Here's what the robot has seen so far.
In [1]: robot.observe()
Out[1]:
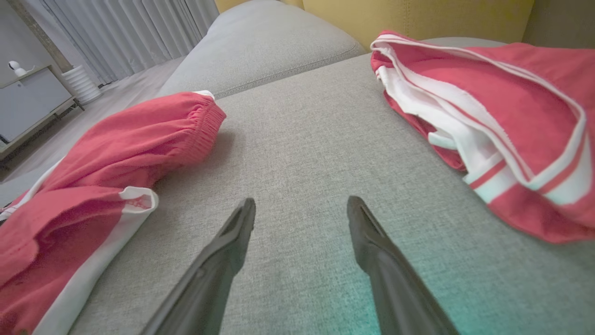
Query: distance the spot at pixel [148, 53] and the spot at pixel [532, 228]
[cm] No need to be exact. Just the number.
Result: 399
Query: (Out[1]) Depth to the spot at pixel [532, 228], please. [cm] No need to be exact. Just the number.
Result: 10
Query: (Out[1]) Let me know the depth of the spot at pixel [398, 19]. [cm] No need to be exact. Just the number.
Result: 45
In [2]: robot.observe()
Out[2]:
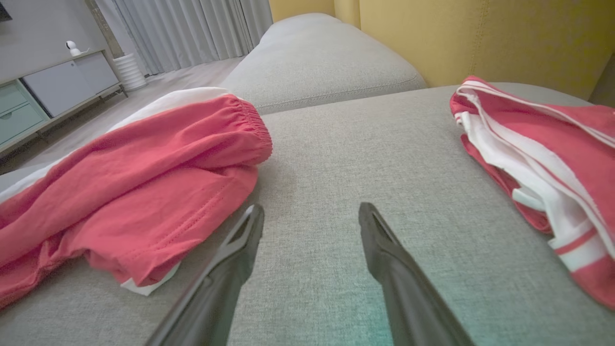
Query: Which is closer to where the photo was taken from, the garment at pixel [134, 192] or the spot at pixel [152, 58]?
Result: garment at pixel [134, 192]
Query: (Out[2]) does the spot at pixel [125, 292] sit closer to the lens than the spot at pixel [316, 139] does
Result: yes
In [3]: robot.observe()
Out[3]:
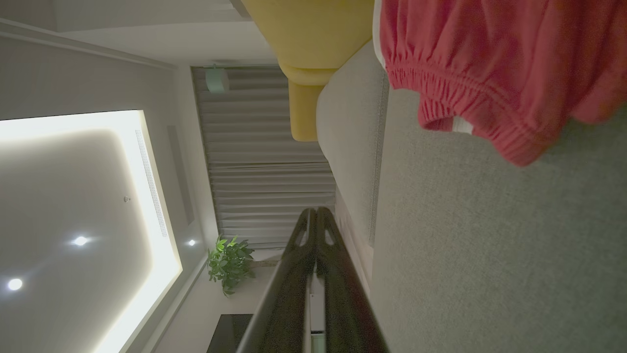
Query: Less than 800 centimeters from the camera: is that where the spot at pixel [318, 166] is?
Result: yes
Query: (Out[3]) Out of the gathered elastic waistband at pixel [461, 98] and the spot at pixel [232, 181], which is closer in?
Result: gathered elastic waistband at pixel [461, 98]
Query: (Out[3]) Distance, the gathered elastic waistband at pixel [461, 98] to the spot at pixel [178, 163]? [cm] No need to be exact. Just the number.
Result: 378
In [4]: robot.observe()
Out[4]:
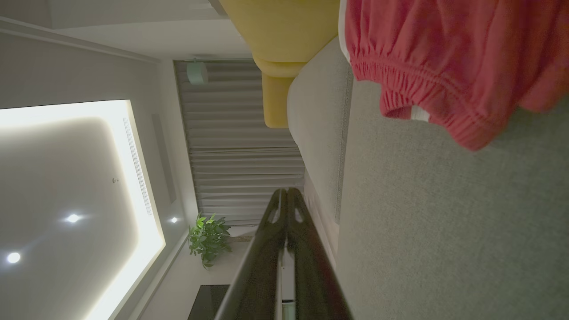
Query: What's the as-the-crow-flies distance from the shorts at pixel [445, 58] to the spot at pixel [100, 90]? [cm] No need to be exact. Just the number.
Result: 306
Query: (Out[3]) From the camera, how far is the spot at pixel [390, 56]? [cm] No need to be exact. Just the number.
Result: 17
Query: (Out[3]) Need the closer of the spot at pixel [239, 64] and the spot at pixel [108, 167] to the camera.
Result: spot at pixel [108, 167]
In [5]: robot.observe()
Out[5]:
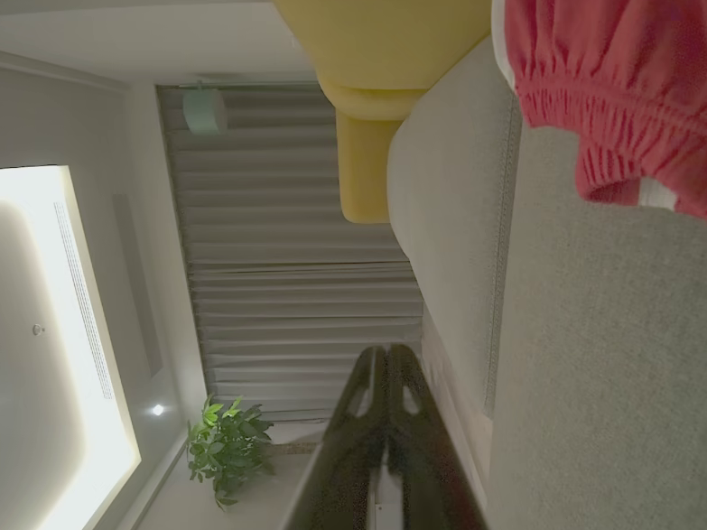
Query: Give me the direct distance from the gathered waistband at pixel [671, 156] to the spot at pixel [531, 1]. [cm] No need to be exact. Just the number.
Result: 9
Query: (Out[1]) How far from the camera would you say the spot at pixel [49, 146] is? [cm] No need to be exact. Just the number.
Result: 177
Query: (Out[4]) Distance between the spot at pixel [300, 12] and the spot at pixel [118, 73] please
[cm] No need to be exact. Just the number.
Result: 290
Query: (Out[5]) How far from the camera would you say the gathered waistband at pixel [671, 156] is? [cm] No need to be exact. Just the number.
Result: 11
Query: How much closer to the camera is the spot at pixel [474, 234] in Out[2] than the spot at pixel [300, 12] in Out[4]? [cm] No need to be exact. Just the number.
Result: 39
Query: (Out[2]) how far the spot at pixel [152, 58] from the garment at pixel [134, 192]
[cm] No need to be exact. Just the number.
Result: 409
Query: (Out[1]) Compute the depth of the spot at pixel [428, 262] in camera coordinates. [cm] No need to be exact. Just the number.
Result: 11
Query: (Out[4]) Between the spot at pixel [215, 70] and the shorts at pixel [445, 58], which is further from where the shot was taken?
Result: spot at pixel [215, 70]
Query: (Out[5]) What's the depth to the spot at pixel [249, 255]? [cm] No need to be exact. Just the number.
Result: 383
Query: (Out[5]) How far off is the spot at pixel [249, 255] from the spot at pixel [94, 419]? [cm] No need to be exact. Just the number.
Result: 170
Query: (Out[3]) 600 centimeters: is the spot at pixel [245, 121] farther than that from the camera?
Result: no
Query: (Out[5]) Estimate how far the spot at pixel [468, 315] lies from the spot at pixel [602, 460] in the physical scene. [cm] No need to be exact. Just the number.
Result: 44
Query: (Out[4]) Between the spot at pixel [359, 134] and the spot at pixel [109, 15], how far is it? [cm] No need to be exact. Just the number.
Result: 216
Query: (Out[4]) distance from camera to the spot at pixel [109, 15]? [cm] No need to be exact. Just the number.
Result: 152
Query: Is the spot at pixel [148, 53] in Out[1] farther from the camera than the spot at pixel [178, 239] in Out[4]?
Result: no
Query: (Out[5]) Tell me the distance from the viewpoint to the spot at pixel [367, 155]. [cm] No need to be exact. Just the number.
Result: 277
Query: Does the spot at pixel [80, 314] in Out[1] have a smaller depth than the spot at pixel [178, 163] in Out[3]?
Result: yes
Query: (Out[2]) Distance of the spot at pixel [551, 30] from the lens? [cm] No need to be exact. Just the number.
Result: 38
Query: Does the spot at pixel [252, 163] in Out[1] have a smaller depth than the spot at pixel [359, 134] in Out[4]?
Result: yes
